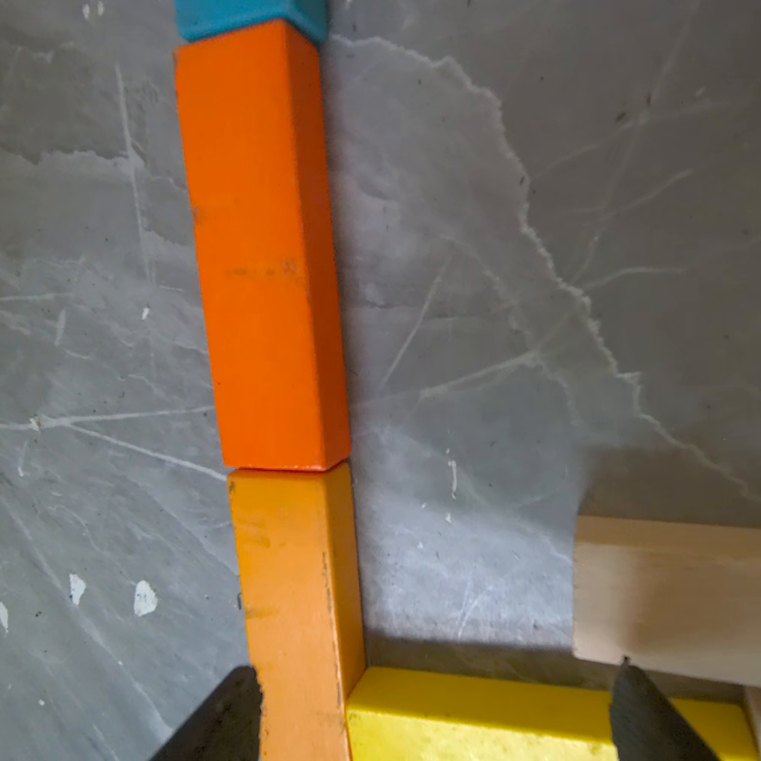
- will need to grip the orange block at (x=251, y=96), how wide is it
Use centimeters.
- 3.2 centimeters
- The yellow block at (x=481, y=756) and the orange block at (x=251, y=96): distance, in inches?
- 5.8 inches
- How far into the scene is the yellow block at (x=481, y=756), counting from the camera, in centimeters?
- 11.8 centimeters
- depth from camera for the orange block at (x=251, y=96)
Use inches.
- 4.3 inches
